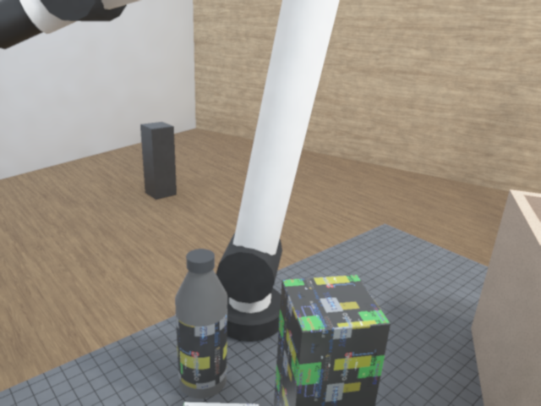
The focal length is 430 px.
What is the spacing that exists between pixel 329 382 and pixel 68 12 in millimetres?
503

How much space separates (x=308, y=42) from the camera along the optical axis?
17.82 inches

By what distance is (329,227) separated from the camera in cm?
274.9

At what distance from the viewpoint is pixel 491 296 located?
0.56m

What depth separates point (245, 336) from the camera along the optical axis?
58.3 centimetres

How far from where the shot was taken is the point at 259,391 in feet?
1.68

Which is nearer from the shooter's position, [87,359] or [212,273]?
[212,273]

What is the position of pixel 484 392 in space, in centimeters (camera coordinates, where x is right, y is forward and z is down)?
(25.6, 51.5, 22.5)

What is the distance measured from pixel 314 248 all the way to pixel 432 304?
180.4 cm

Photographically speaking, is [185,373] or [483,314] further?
[483,314]

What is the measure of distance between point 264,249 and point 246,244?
0.94 inches

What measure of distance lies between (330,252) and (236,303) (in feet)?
0.96

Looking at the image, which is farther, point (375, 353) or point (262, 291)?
point (262, 291)

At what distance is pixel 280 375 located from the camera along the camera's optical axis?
0.40 m

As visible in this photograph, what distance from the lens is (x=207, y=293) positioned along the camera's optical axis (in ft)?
1.49

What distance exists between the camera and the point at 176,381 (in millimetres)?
520

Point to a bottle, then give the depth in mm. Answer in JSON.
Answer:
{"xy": [201, 327], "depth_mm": 460}

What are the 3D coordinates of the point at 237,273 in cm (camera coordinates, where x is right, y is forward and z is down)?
(-4.3, 55.7, 9.1)
